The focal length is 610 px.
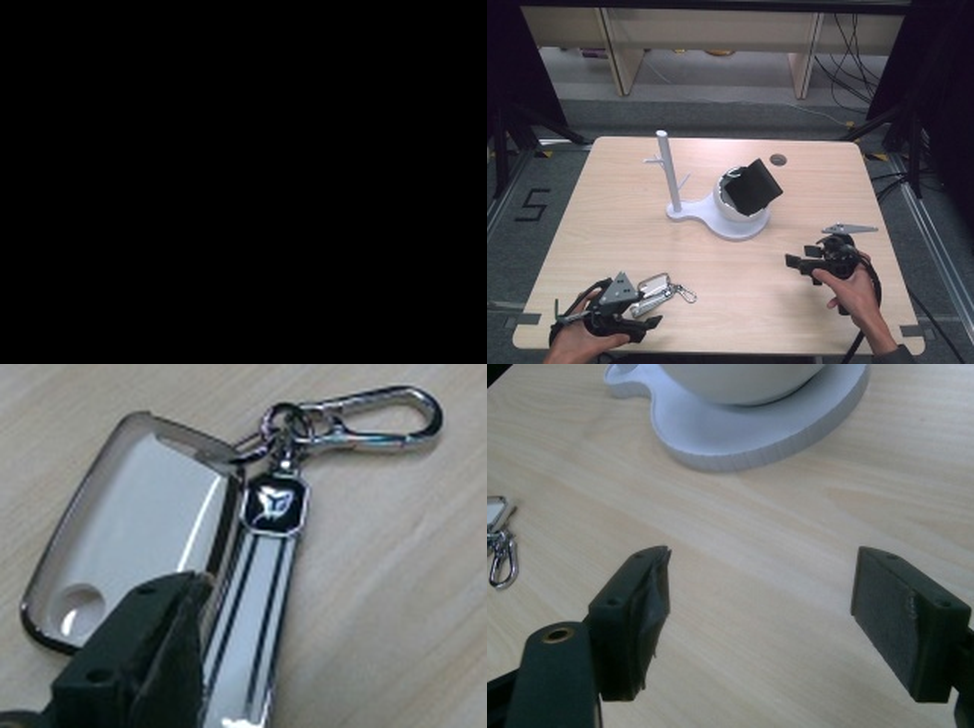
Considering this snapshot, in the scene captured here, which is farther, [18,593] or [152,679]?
[18,593]

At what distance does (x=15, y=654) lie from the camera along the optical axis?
0.493ft

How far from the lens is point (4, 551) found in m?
0.163

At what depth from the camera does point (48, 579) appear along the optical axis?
5.68 inches

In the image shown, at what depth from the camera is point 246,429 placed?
0.176 meters

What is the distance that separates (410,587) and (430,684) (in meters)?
0.025

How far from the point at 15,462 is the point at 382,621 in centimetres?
10.8

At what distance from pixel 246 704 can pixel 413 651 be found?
0.146 ft

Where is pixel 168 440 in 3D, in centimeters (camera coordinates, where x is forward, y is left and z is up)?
(15.8, 1.8, 2.7)

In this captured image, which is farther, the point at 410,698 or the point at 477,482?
the point at 477,482

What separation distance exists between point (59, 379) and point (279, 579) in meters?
0.095

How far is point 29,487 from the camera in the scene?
171mm

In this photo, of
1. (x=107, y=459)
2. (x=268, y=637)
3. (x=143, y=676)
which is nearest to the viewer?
(x=143, y=676)

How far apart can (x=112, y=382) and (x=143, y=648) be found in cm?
12.6

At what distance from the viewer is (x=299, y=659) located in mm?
144

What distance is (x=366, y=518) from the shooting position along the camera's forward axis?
16.0 centimetres

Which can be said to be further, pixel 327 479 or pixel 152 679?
pixel 327 479

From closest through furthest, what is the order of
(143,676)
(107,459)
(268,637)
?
(143,676)
(268,637)
(107,459)

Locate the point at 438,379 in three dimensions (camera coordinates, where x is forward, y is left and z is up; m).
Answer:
(0.180, -0.059, 0.051)

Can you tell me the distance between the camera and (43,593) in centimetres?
14.3

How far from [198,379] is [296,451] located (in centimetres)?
4.1

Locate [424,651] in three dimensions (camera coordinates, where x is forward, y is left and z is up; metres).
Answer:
(0.142, -0.044, -0.026)

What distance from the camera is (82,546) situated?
5.77 inches
